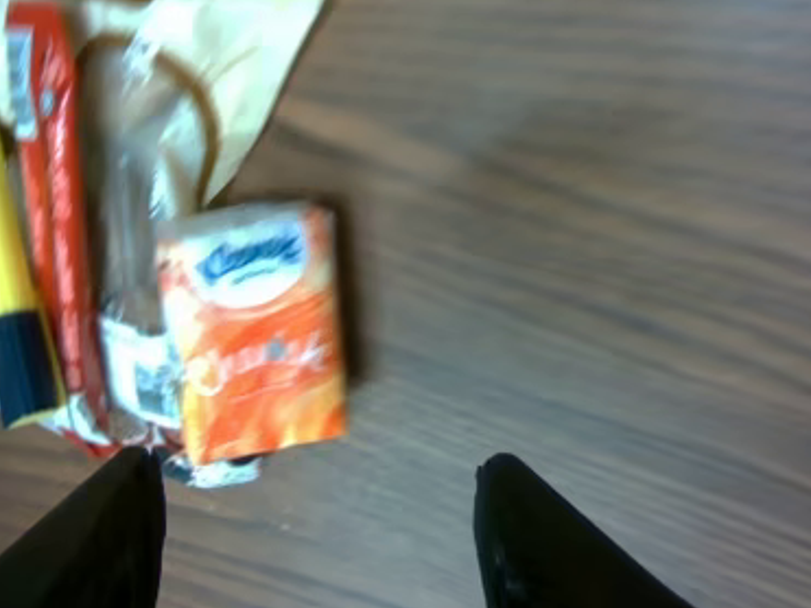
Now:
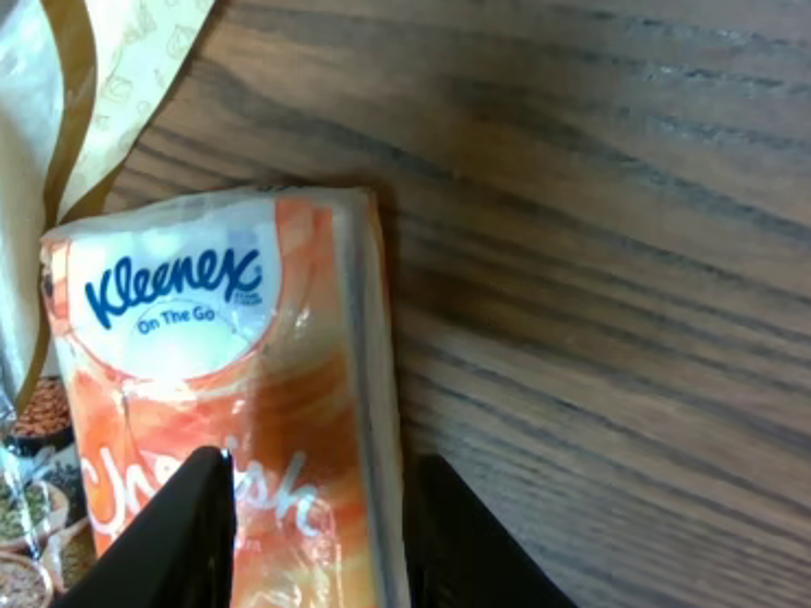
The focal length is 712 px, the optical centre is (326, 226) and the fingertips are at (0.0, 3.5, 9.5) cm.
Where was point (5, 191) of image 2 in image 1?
[177, 198]
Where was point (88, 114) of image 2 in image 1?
[216, 154]
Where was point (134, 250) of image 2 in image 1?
[224, 242]
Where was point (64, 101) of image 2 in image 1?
[204, 149]
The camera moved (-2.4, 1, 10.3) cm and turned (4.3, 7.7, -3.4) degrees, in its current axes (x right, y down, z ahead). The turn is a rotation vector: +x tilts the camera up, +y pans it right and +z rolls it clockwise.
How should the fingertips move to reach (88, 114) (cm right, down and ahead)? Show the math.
In image 1: (216, 154)
Lens distortion: small
With the camera's turn undone = (216, 154) rotated by (-4.3, -7.7, 3.4) degrees = (119, 197)
Shift in y = 197 − 114 = 83 px
Pixels from centre = 197 − 226 = -29 px
Depth = (focal length × move down − pixels from centre × move ahead) / shift = (712 × 1 − (-29) × 10.3) / 83 = (712 − (-298.7)) / 83 = 1010.7 / 83 = 12.2 cm
Right of the camera = (x − centre x) × depth / focal length = (88 − 326) × 12.2 / 712 = -4.1 cm
Down from the camera = (y − centre y) × depth / focal length = (114 − 226) × 12.2 / 712 = -1.9 cm
From the fingertips = (right, down, depth) − fingertips = (-4.1, -1.9, 12.2) − (0.0, 3.5, 9.5) = (-4.1, -5.4, 2.7) cm
Between the fingers? no
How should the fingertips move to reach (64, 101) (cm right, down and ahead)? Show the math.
In image 1: (204, 149)
Lens distortion: small
With the camera's turn undone = (204, 149) rotated by (-4.3, -7.7, 3.4) degrees = (107, 191)
Shift in y = 191 − 101 = 90 px
Pixels from centre = 191 − 226 = -35 px
Depth = (focal length × move down − pixels from centre × move ahead) / shift = (712 × 1 − (-35) × 10.3) / 90 = (712 − (-360.5)) / 90 = 1072.5 / 90 = 11.9 cm
Right of the camera = (x − centre x) × depth / focal length = (64 − 326) × 11.9 / 712 = -4.4 cm
Down from the camera = (y − centre y) × depth / focal length = (101 − 226) × 11.9 / 712 = -2.1 cm
From the fingertips = (right, down, depth) − fingertips = (-4.4, -2.1, 11.9) − (0.0, 3.5, 9.5) = (-4.4, -5.6, 2.4) cm
Between the fingers? no
